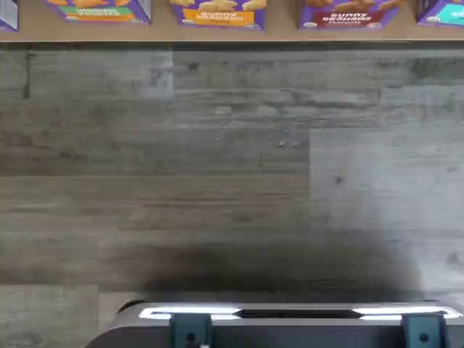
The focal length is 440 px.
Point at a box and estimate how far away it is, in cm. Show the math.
Position in the image: (226, 14)
Edge pixels: (175, 14), (264, 14)
Span in the image = 264 - 175 = 89 px
Actual span: about 13.6 cm
Distance from the camera = focal length * actual span / span in the image = 440 * 13.6 / 89 = 67.2 cm
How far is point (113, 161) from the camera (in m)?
0.80
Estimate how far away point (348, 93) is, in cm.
79.0
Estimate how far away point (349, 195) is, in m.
0.79
